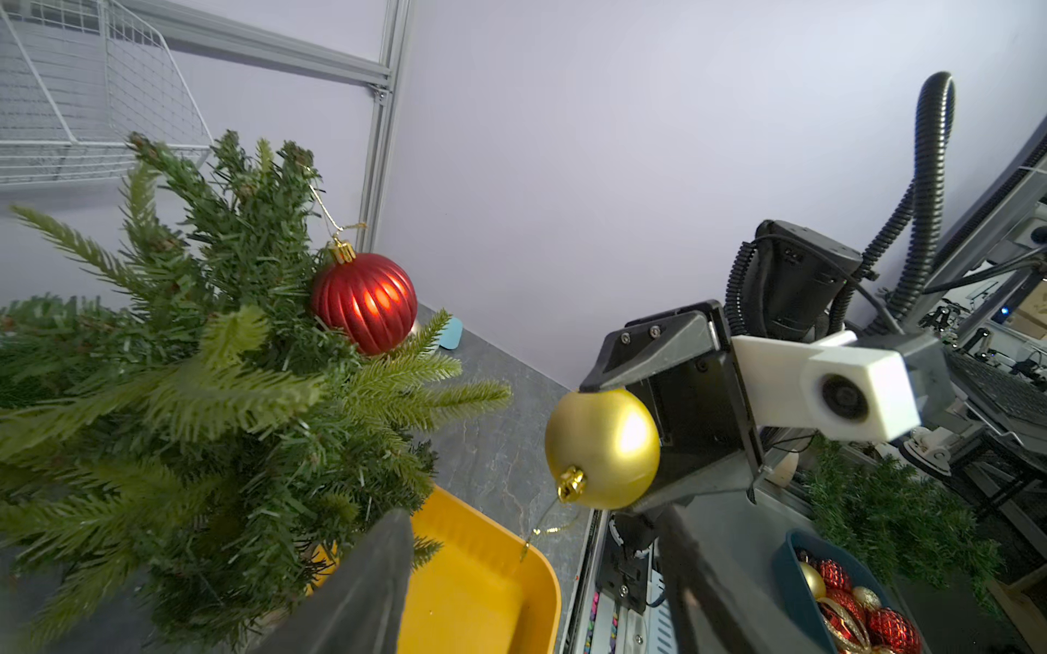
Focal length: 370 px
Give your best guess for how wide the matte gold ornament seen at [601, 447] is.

0.050 m.

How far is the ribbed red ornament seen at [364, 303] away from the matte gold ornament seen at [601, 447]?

0.138 m.

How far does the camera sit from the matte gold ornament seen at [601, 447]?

0.155 m.

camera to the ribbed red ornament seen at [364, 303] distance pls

0.195 m.

